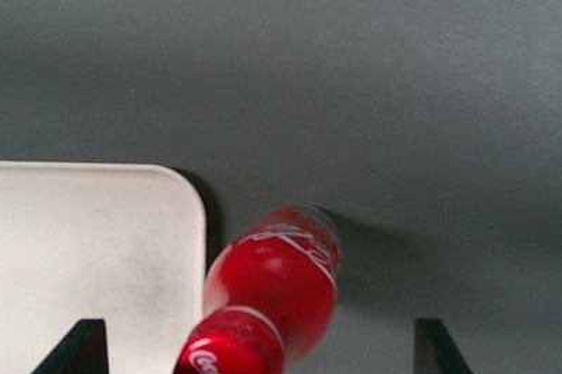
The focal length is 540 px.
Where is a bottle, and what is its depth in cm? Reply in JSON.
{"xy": [271, 290], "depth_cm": 17.6}
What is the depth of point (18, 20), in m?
0.335
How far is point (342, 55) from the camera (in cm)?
31.8
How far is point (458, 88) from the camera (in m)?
0.312
